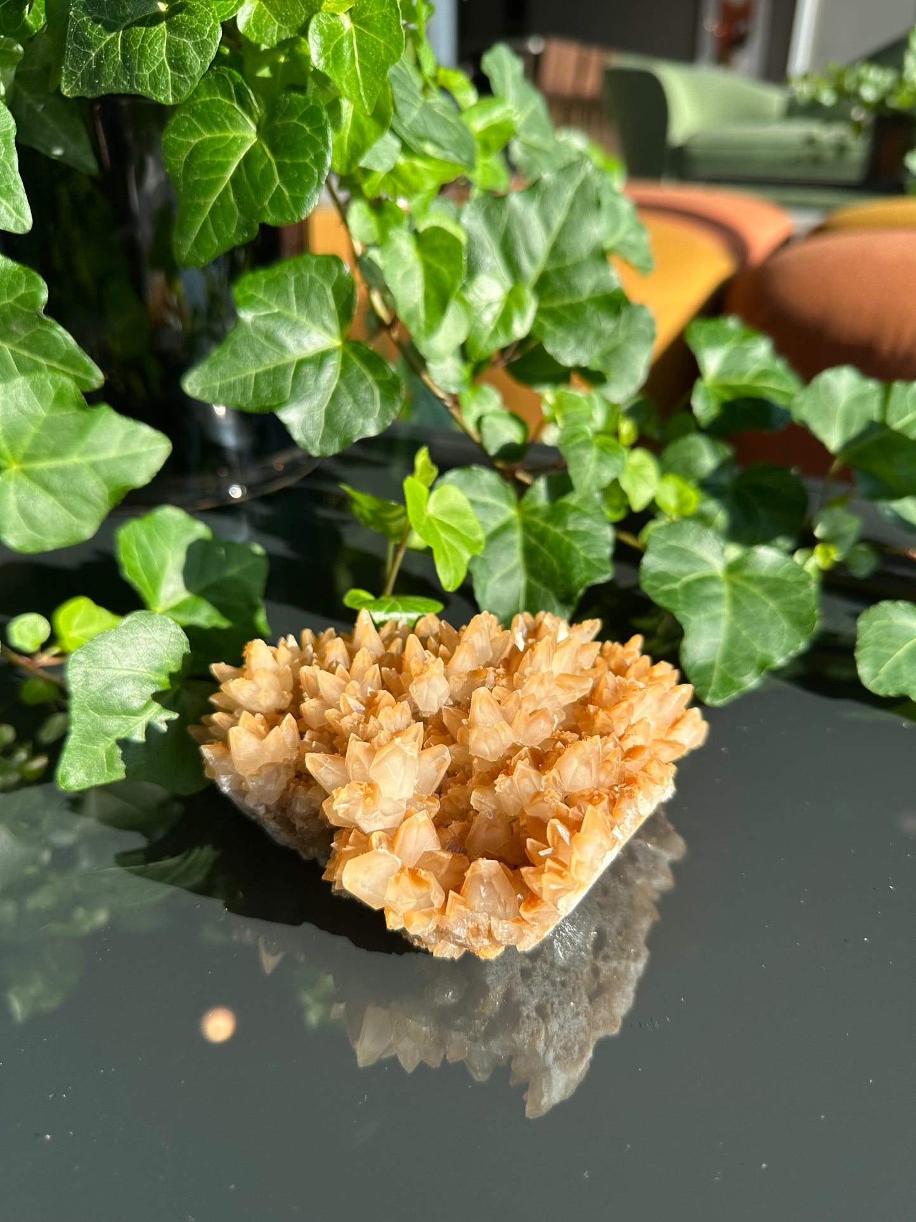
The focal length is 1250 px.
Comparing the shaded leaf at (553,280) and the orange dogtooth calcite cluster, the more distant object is the shaded leaf.
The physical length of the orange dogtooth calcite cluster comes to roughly 0.120 m.
